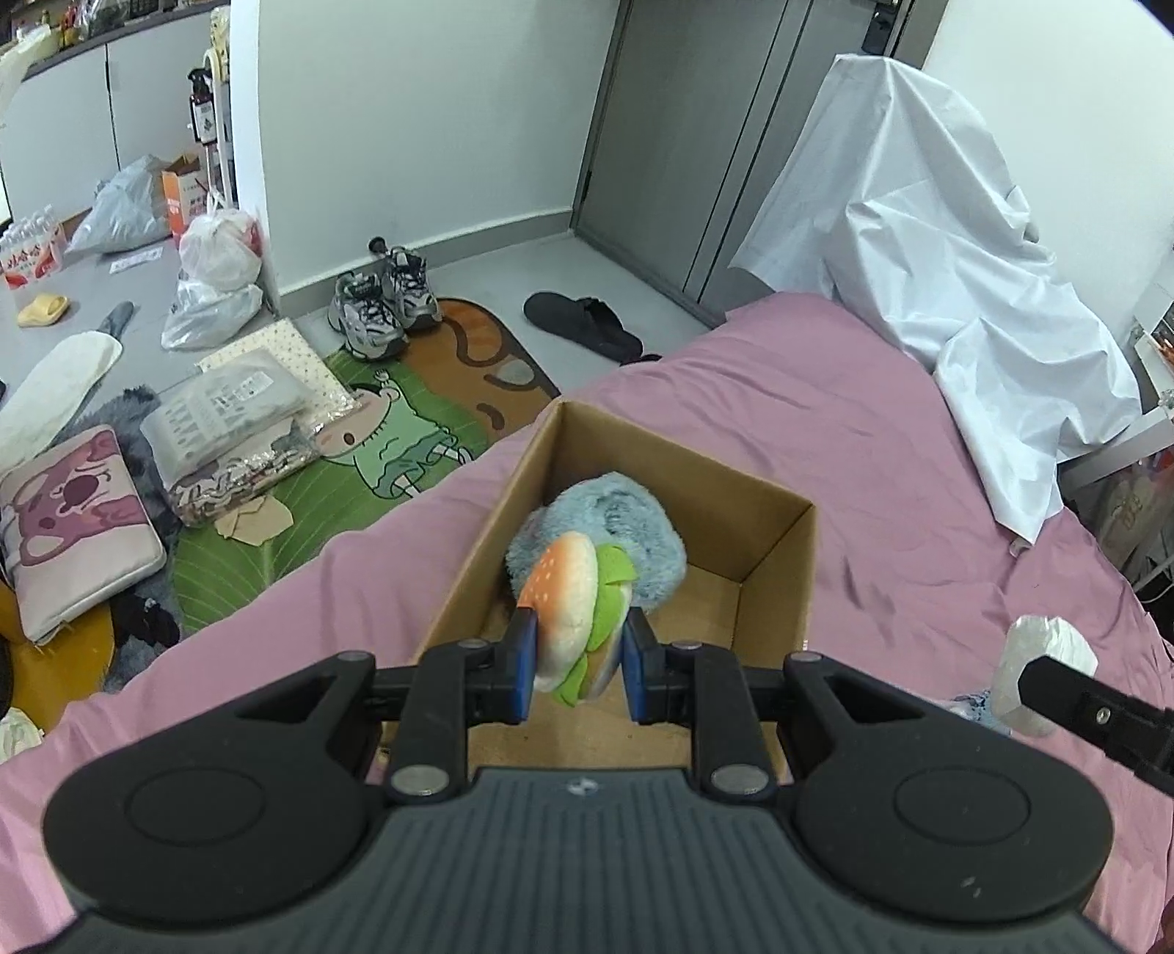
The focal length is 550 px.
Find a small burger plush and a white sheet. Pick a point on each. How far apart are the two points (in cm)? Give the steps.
Small burger plush: pixel (577, 591), depth ≈ 13.8 cm
White sheet: pixel (894, 210), depth ≈ 55.9 cm
Gap across the image ≈ 56.8 cm
Depth gap = 55.9 - 13.8 = 42.1 cm
Straight-line distance = sqrt(gap across the image^2 + depth gap^2) = sqrt(56.8^2 + 42.1^2) = 70.7 cm
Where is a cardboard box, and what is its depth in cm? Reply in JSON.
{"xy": [748, 534], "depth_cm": 30.7}
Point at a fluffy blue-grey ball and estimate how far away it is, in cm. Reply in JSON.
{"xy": [609, 508], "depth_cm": 28.1}
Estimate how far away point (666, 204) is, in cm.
128.6
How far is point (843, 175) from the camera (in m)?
0.586
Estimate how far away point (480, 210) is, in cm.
129.1
